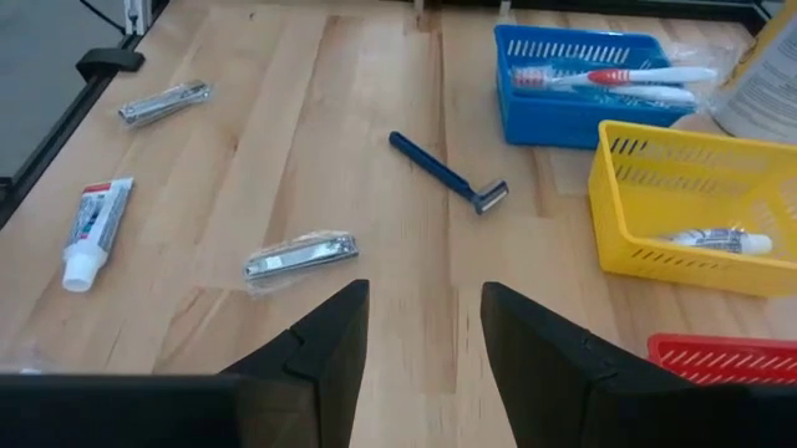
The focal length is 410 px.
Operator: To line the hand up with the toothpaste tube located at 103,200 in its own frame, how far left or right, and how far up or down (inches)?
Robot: Move 9.1 in left and 1.2 in down.
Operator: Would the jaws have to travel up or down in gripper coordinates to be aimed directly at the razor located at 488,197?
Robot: For pointing at the razor located at 488,197, the required vertical shift in the tool frame is down.
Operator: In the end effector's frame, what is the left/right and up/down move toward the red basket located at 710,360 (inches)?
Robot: Move the gripper 6.4 in right and 3.5 in down.
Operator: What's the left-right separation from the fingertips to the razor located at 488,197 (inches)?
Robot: Maybe 2.4 in right.
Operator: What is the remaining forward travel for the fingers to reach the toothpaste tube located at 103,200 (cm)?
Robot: Roughly 19.3 cm ahead of the tips.
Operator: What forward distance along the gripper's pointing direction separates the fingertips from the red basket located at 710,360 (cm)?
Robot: Roughly 8.4 cm.
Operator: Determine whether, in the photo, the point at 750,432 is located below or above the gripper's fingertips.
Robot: The point at 750,432 appears below the gripper's fingertips in the photo.
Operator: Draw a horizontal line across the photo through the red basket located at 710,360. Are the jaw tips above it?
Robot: Yes.
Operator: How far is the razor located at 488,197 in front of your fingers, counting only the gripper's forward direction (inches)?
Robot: 7.9 in more.
